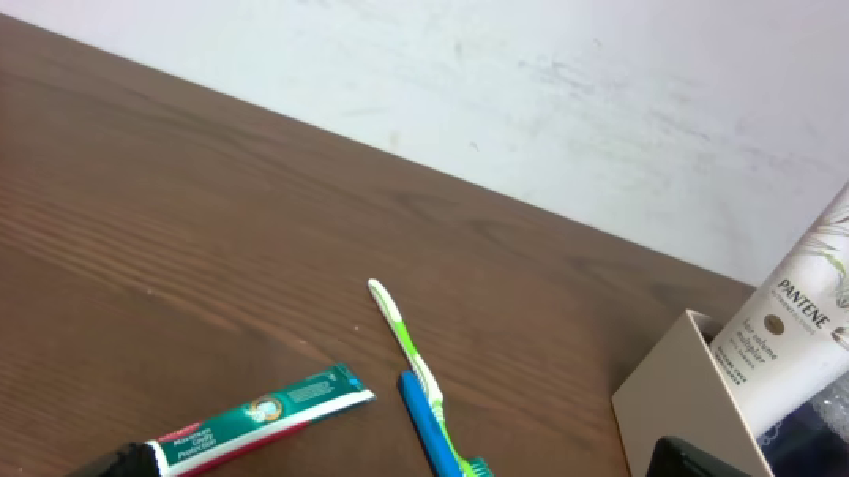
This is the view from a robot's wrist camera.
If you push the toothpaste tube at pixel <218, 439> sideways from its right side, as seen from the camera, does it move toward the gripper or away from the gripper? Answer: Away from the gripper
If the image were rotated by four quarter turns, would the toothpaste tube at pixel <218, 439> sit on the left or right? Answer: Left
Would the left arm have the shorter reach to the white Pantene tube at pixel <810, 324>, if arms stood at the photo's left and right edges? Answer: No
